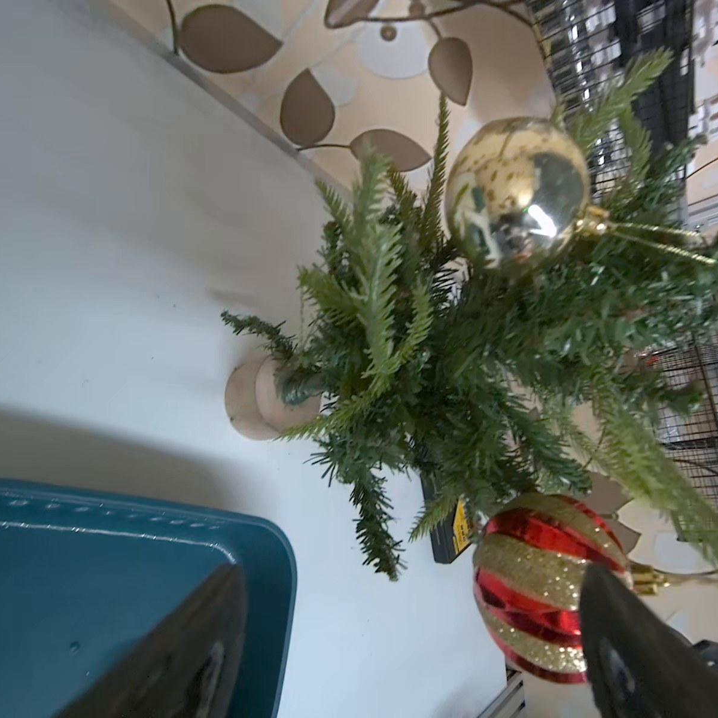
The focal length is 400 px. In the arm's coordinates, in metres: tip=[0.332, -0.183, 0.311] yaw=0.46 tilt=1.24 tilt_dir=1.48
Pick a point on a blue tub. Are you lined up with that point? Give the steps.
Blue tub: at (5, 584)
Where the gripper would land if lowered straight down: (8, 579)
Error right in the picture ≈ 0.000 m
Error up in the picture ≈ -0.002 m
Picture right, in the arm's axes = (cos(yaw), sin(yaw)) = (cos(0.46), sin(0.46)) = (0.896, 0.444)
Picture up, in the arm's axes = (-sin(yaw), cos(yaw)) = (-0.444, 0.896)
Move = error right × picture right + error up × picture up = 0.000 × (0.896, 0.444) + (-0.002) × (-0.444, 0.896) = (0.001, -0.002) m
Target = tip + move = (0.332, -0.183) + (0.001, -0.002) = (0.333, -0.185) m
Distance to move = √(0.001² + (-0.002)²) = 0.002 m
Lined up (within 0.02 m)? 0.002 < 0.02, so yes
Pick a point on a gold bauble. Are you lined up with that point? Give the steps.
Gold bauble: at (520, 178)
Where the gripper would land if lowered straight down: (8, 579)
Error right in the picture ≈ 0.018 m
Error up in the picture ≈ 0.124 m
Picture right, in the arm's axes = (cos(yaw), sin(yaw)) = (cos(0.46), sin(0.46)) = (0.896, 0.444)
Picture up, in the arm's axes = (-sin(yaw), cos(yaw)) = (-0.444, 0.896)
Move = error right × picture right + error up × picture up = 0.018 × (0.896, 0.444) + 0.124 × (-0.444, 0.896) = (-0.039, 0.119) m
Target = tip + move = (0.332, -0.183) + (-0.039, 0.119) = (0.293, -0.064) m
Distance to move = √((-0.039)² + 0.119²) = 0.125 m
Lined up (within 0.02 m)? 0.125 ≥ 0.02, so no
